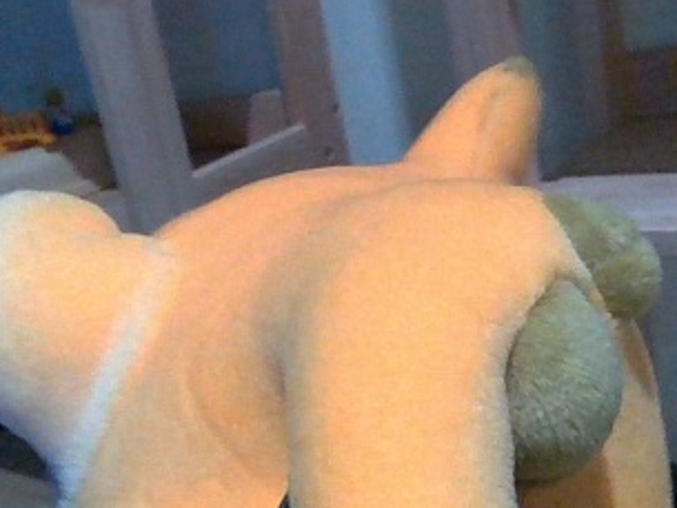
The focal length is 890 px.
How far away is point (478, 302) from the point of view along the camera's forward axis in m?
0.081

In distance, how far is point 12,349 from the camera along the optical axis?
151mm

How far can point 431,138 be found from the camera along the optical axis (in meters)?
0.184

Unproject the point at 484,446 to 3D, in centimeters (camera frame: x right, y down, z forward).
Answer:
(1.2, 1.6, 7.2)

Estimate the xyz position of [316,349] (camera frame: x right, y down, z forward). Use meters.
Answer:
(-0.002, 0.009, 0.080)

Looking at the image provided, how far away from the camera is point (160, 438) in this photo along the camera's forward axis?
128 mm

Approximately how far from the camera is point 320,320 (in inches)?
3.23

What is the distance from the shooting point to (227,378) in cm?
11.7

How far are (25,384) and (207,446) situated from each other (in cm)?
4.8

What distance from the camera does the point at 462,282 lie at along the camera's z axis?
0.082 m

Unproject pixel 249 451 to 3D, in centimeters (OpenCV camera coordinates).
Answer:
(-1.1, 2.5, 11.0)

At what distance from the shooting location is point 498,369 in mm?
79

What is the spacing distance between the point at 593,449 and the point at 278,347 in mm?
34

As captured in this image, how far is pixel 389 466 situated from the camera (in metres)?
0.070
